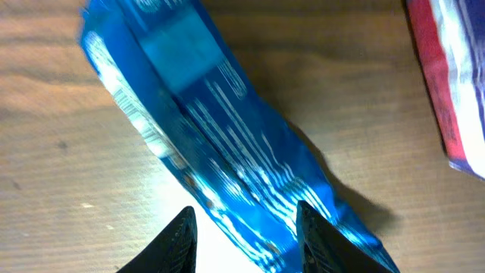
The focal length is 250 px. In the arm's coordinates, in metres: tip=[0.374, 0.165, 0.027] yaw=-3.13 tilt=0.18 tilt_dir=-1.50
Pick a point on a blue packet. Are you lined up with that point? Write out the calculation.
Blue packet: pixel (223, 140)
Where the gripper would land: (240, 204)
Offset right in the image ≈ -0.008 m
Offset up in the image ≈ 0.030 m
Image right, in the arm's axes = (cos(yaw), sin(yaw)) = (cos(-3.13), sin(-3.13)) = (-1.000, -0.012)
Image up, in the arm's axes = (-sin(yaw), cos(yaw)) = (0.012, -1.000)
Move = offset right * image right + offset up * image up = -0.008 * (-1.000, -0.012) + 0.030 * (0.012, -1.000) = (0.008, -0.030) m
Goal = tip + move = (0.374, 0.165) + (0.008, -0.030) = (0.382, 0.135) m
Length of the move = sqrt(0.008^2 + (-0.030)^2) = 0.031 m
Lined up (within 0.02 m)? 0.031 >= 0.02, so no
